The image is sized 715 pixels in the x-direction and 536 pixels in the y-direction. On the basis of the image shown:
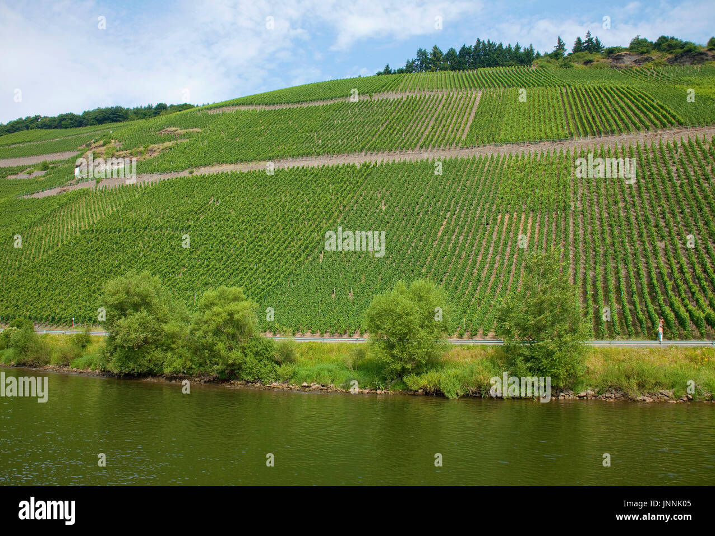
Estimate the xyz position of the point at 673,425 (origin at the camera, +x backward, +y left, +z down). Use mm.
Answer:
(-26699, -17059, 8531)

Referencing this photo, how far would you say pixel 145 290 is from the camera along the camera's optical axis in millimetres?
42717

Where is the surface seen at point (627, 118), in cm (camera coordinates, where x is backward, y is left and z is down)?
(-7033, -3841, -2129)

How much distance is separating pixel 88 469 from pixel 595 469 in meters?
22.9

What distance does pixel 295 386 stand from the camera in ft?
127

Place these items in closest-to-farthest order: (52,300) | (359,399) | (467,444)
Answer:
1. (467,444)
2. (359,399)
3. (52,300)

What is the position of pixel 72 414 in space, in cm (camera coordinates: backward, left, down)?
(-3105, 1802, 924)

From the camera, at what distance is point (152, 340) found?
4231 centimetres

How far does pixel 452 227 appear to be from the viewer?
5668 cm

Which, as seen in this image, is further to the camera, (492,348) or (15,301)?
(15,301)

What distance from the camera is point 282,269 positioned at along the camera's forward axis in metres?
57.1

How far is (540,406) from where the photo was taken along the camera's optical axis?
106 feet

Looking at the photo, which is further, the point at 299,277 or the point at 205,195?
the point at 205,195

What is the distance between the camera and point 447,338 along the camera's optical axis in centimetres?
3932

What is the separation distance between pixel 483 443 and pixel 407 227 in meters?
36.6

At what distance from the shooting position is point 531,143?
70.7 m

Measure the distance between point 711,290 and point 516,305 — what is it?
17.6m

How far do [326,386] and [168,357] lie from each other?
1437cm

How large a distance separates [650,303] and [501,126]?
4607cm

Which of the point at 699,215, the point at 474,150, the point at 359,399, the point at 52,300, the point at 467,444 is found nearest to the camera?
the point at 467,444

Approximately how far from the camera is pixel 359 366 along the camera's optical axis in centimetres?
3925

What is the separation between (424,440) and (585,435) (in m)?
8.36

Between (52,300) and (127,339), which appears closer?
(127,339)
